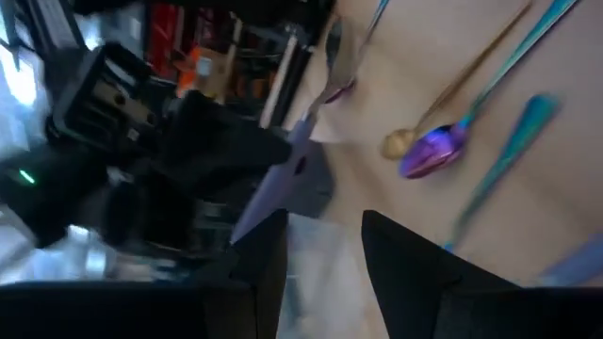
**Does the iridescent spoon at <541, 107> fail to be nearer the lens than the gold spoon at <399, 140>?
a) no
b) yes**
a)

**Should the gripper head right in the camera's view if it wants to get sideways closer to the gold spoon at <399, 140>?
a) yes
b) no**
a)

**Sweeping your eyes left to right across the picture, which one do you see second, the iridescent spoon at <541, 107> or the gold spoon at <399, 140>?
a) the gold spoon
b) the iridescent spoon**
b)

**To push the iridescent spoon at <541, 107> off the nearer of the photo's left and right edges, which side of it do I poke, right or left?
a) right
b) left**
b)

